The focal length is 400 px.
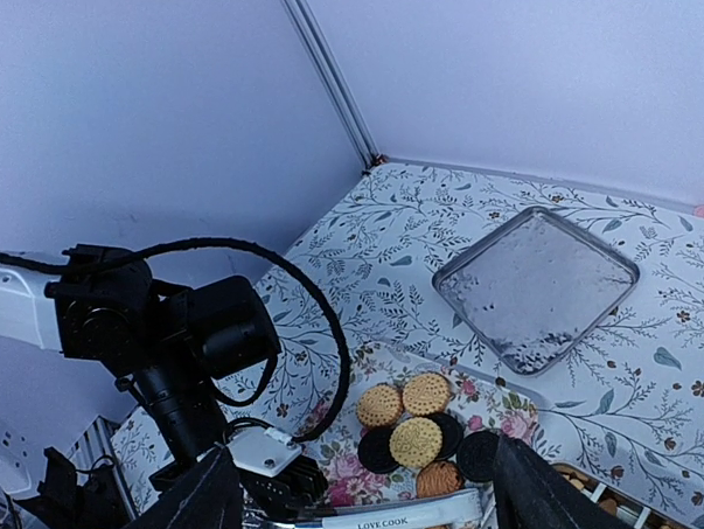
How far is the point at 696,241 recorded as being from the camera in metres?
0.340

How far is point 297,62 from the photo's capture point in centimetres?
66.1

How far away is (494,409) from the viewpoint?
1.098 ft

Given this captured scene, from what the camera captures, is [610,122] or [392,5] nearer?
[610,122]

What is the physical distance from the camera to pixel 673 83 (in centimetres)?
31.0

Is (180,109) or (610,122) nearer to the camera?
(610,122)

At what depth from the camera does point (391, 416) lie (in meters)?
0.362

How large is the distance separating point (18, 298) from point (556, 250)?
51.9 centimetres

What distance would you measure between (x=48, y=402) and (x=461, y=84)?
839 mm

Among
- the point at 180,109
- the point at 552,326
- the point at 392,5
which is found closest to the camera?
the point at 552,326

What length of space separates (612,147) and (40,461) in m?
1.034

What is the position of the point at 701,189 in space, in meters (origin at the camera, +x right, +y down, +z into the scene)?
(0.439, -0.094, 0.360)

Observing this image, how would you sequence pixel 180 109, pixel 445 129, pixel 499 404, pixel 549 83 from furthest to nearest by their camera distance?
1. pixel 445 129
2. pixel 180 109
3. pixel 549 83
4. pixel 499 404

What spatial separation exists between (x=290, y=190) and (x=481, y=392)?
0.516 meters

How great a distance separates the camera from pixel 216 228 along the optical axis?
649 millimetres

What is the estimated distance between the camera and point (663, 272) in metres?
0.341

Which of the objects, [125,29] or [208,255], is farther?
[208,255]

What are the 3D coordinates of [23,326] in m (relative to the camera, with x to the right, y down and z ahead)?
(-0.226, 0.043, 0.208)

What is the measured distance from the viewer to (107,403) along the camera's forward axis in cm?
58.4

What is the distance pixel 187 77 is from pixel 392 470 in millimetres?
602

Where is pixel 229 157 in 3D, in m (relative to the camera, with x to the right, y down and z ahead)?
(-0.206, -0.179, 0.631)

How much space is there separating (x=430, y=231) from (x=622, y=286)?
27.5 cm

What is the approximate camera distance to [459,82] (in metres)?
0.536
